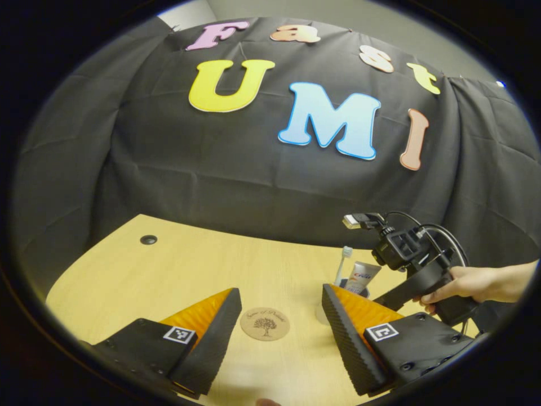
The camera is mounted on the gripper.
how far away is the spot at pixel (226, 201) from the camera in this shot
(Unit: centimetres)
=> 74.6
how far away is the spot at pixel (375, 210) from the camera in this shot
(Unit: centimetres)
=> 77.3
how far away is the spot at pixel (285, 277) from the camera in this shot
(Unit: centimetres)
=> 50.3
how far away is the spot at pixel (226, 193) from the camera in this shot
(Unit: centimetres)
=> 73.8
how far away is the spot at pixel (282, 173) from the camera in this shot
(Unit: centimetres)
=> 72.6
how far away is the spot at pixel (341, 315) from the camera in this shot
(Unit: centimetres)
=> 8.3
